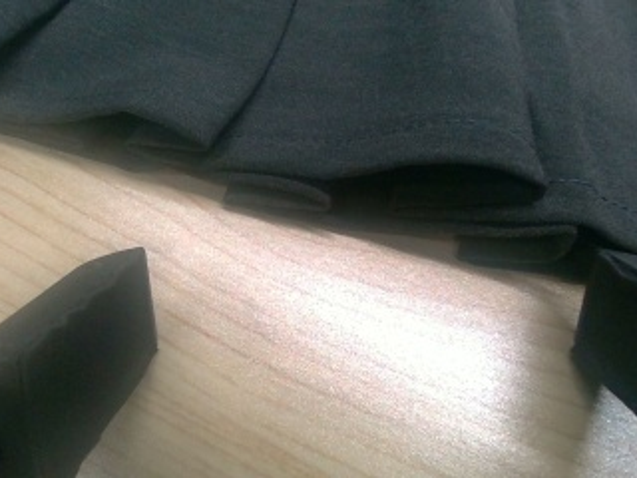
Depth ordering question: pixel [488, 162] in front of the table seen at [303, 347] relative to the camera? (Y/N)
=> Y
